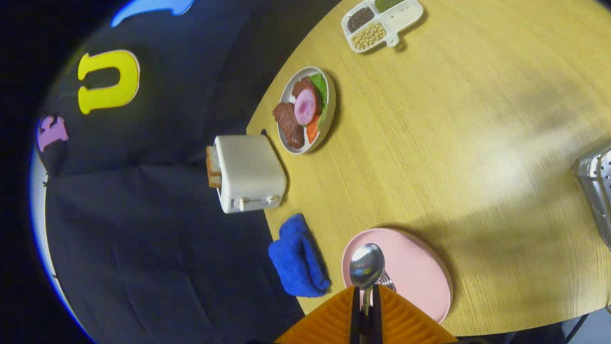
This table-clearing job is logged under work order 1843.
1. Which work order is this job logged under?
work order 1843
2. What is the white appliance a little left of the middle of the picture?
a toaster
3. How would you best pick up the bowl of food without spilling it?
grip the rim, keep it level
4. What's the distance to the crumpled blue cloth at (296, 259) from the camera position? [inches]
Its depth is about 17.0 inches.
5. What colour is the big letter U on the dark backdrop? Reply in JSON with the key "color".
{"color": "yellow"}
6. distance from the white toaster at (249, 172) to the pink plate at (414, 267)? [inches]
Close to 16.2 inches.
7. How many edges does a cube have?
A cube has 12 edges.
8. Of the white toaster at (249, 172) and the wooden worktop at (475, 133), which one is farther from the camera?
The white toaster, I'd say.
